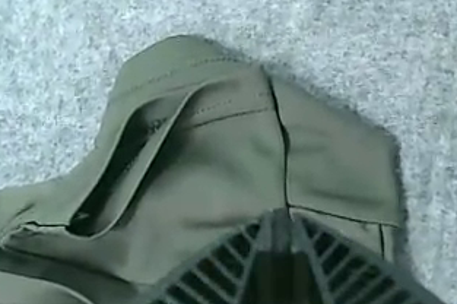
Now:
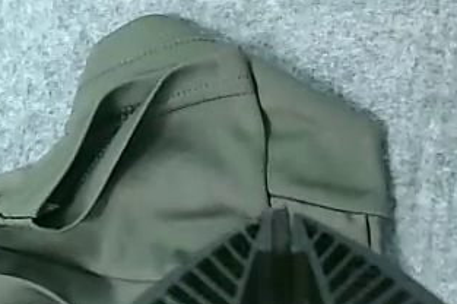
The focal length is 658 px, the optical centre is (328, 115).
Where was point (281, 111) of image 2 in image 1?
[299, 127]
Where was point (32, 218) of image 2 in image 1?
[65, 226]
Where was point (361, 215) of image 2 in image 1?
[375, 225]
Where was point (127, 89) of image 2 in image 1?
[155, 105]
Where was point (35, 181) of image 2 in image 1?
[67, 192]
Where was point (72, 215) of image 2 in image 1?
[101, 224]
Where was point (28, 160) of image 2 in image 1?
[59, 171]
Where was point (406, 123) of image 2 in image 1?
[417, 138]
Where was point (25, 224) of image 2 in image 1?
[58, 231]
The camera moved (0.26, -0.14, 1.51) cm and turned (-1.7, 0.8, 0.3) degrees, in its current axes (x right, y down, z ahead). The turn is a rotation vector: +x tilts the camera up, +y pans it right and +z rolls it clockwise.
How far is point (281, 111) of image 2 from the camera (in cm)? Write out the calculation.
In image 1: (299, 127)
Lens distortion: small
Corrected for the turn = (299, 127) rotated by (1.7, -0.8, -0.3) degrees = (290, 108)
Disparity in x = 290 − 281 = 9 px, too small to triangulate
Depth ≈ 23.8 cm
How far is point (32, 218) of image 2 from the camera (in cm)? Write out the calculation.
In image 1: (65, 226)
Lens distortion: small
Corrected for the turn = (65, 226) rotated by (1.7, -0.8, -0.3) degrees = (56, 208)
Disparity in x = 56 − 32 = 24 px
Pixels from centre = 56 − 328 = -272 px
Depth = (focal length × move right − pixels from centre × move ahead) / disparity = (658 × 0.26 − (-272) × 1.51) / 24 = (171.08 − (-410.72)) / 24 = 581.8 / 24 = 24.2 cm
